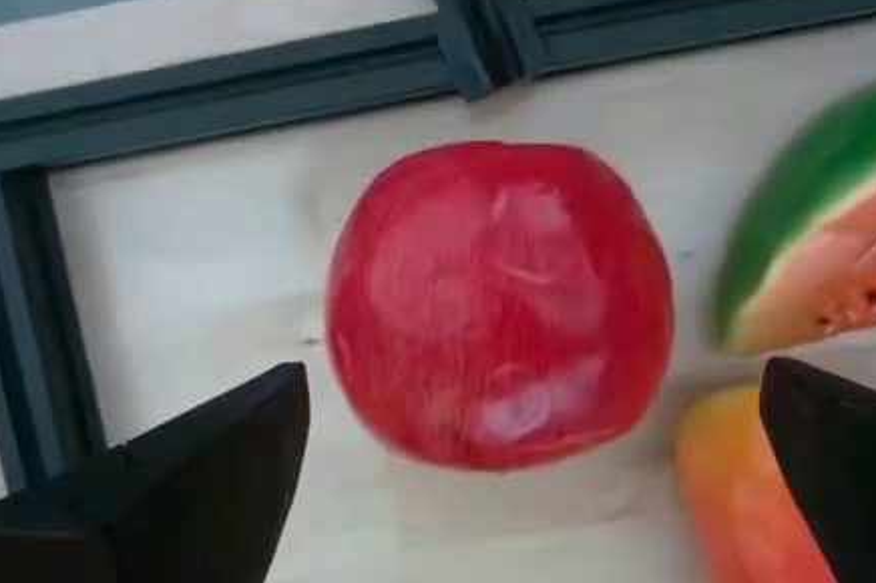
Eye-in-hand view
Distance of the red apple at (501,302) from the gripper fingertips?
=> 2.5 cm in a straight line.
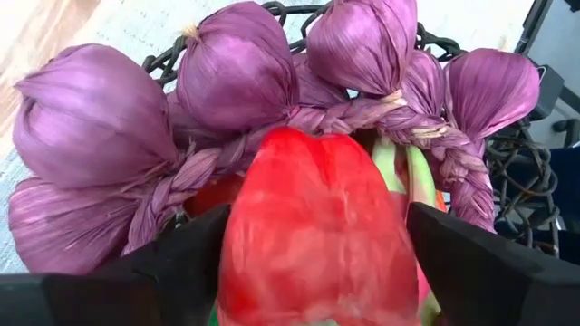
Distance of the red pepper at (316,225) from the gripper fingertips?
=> 2.0 cm in a straight line.
